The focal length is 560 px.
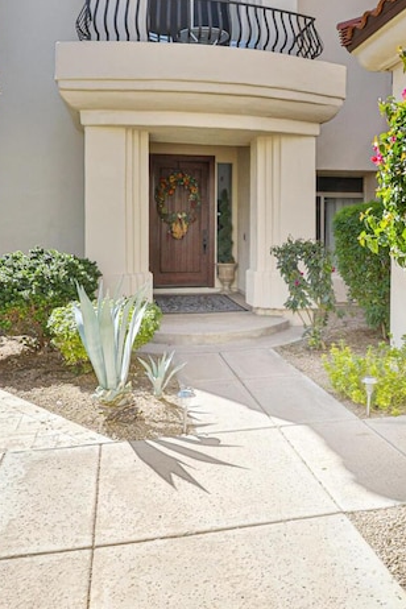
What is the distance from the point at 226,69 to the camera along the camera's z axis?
335 inches

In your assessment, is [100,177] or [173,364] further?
[100,177]

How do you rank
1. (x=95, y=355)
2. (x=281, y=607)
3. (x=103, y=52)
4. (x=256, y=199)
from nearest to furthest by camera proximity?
(x=281, y=607)
(x=95, y=355)
(x=103, y=52)
(x=256, y=199)

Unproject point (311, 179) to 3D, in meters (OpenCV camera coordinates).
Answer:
(2.06, -2.37, 10.13)

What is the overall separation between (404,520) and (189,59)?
7.38m

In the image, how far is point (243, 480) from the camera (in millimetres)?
4062

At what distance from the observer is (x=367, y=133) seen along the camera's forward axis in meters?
11.5

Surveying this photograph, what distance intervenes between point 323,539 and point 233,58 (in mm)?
7424

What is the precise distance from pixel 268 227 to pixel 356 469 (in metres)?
6.56

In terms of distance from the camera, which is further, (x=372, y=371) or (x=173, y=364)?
(x=173, y=364)

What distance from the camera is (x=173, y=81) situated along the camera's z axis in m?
8.59

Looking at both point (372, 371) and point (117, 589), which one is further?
point (372, 371)

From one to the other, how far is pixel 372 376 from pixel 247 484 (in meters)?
1.94

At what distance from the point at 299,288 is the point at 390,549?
227 inches

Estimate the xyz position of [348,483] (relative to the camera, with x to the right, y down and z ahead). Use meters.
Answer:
(1.01, 1.19, 3.92)

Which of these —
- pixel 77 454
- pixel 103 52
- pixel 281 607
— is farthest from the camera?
pixel 103 52

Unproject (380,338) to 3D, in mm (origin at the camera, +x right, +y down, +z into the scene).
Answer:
(2586, 449, 7997)

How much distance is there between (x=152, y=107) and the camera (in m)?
9.01

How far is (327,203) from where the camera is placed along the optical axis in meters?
12.1

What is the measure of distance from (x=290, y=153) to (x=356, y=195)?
2.95 m

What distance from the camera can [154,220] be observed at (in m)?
12.0

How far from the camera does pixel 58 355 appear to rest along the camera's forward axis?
7.64m

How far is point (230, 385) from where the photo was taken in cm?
632
